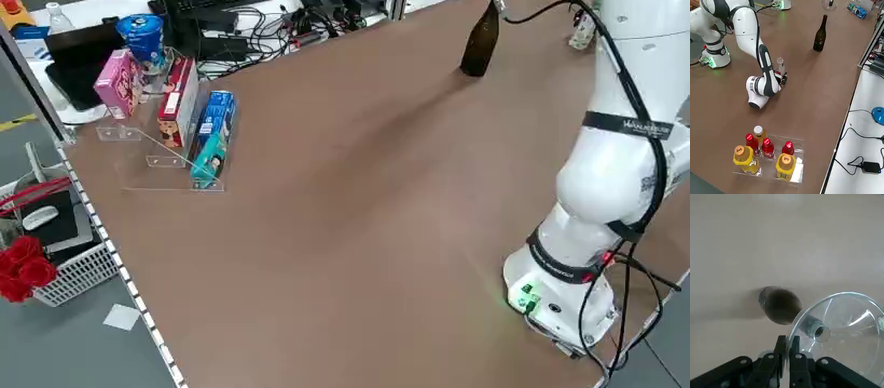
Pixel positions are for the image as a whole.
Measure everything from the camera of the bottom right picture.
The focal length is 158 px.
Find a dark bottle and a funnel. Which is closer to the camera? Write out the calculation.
Dark bottle: pixel (780, 305), depth ≈ 33.3 cm
Funnel: pixel (849, 331), depth ≈ 18.3 cm
Comparison: 18.3 < 33.3
Closer to the camera: funnel
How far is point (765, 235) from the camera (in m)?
0.466
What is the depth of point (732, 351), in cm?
46.5
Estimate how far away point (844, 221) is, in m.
0.561
